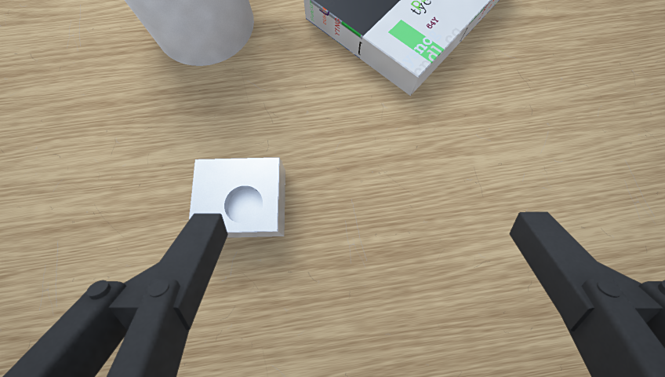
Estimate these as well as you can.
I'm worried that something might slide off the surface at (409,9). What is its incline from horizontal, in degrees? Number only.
0
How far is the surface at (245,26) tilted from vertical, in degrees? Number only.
0
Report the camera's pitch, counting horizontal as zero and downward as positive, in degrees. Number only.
74
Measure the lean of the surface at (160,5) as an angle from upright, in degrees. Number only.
0
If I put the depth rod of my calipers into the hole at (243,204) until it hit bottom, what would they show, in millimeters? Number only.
8
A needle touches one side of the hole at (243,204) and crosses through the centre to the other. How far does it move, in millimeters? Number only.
26
